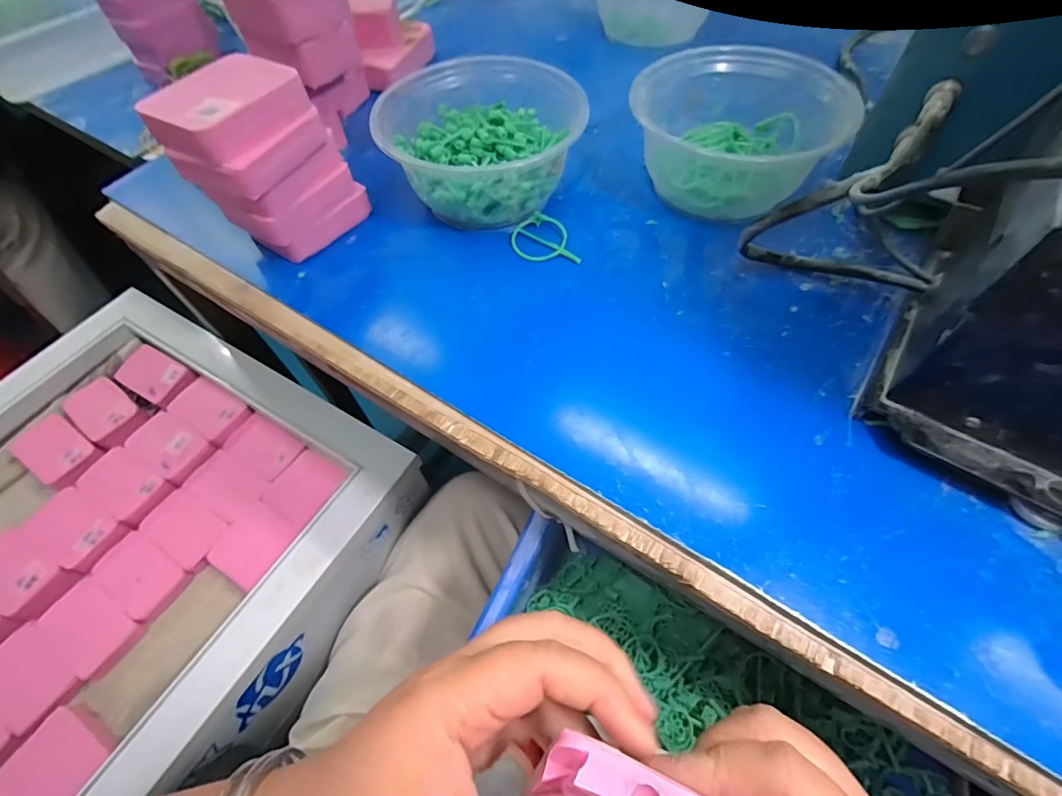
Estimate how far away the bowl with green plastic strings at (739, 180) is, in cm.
33.4
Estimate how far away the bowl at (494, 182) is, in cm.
33.7
